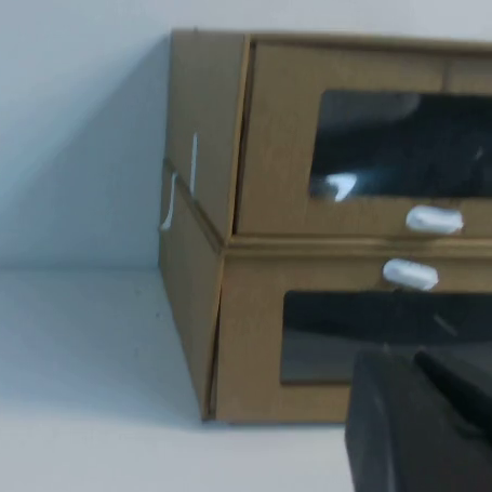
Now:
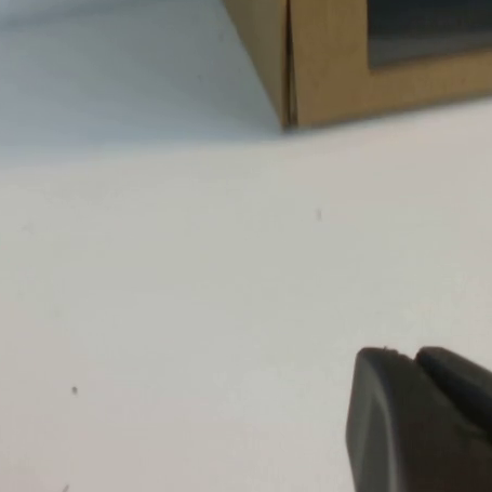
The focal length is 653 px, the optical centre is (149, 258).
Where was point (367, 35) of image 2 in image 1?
[280, 355]
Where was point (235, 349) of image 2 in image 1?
out of view
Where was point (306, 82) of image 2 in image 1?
[226, 384]
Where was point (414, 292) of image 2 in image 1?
out of view
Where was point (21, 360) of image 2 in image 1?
out of view
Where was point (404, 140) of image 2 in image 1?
[306, 452]
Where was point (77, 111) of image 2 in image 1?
[18, 364]
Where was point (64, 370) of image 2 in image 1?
out of view
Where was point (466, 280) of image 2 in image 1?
out of view
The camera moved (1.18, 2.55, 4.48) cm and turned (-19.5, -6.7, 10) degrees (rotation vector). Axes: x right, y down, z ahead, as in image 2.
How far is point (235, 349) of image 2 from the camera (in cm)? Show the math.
In image 1: out of view, so can't triangulate
Depth by eye ~ 29.7 cm
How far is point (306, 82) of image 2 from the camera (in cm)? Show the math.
In image 1: (226, 384)
Lens distortion: small
Corrected for the turn = (226, 384) rotated by (19.5, 6.7, -10) degrees = (306, 138)
Parallax in y = 138 - 82 = 56 px
Pixels from centre = 138 - 258 = -120 px
Depth = (focal length * move down - pixels from centre * move ahead) / parallax = (653 * 2.55 - (-120) * 4.48) / 56 = (1665.15 - (-537.6)) / 56 = 2202.75 / 56 = 39.3 cm
